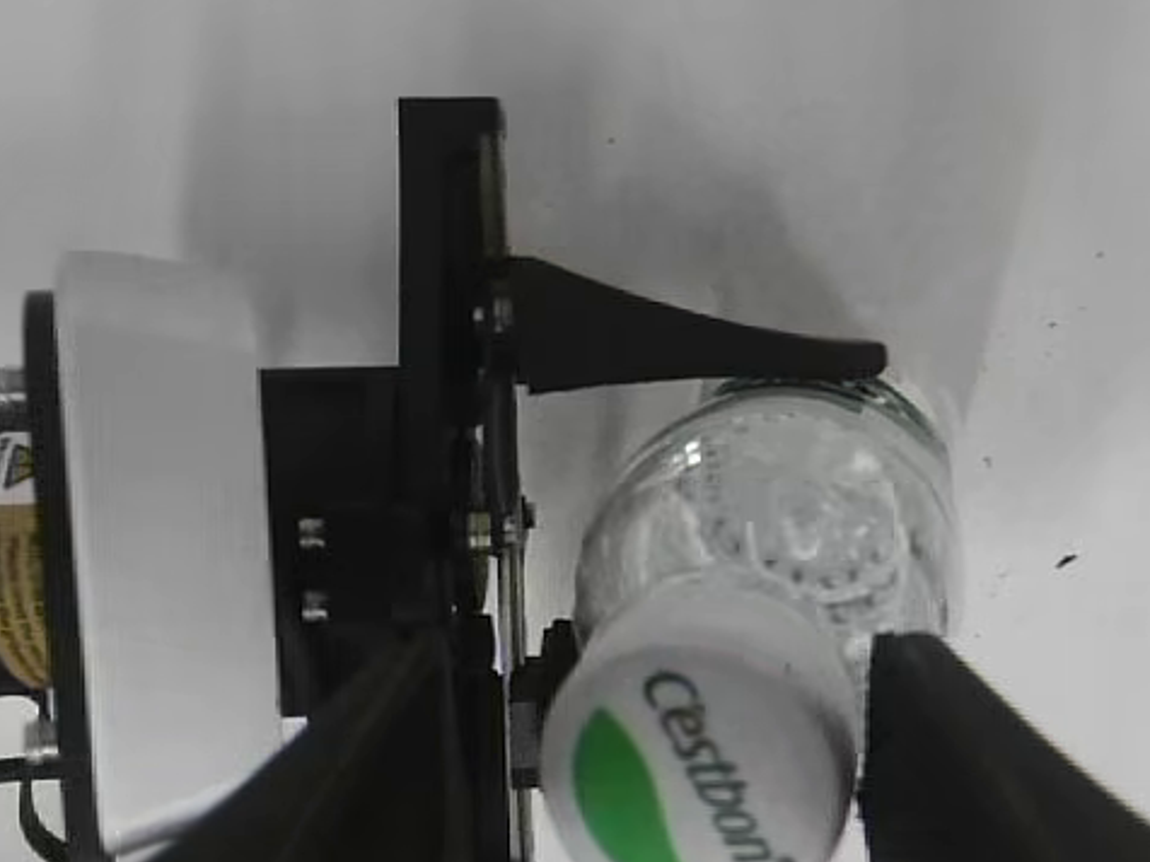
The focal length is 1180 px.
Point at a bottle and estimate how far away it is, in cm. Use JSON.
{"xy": [776, 534], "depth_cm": 16.3}
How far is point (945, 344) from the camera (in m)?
0.28
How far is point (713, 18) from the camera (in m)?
0.27
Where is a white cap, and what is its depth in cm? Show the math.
Position in the image: (701, 744)
Endpoints: (566, 684), (845, 823)
Size in pixels = sqrt((845 - 566)^2 + (823 - 684)^2) = 312 px
Actual size ≈ 2.9 cm
Depth = focal length * actual size / size in pixels = 1180 * 2.9 / 312 = 11.0 cm
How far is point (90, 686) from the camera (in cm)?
13.8
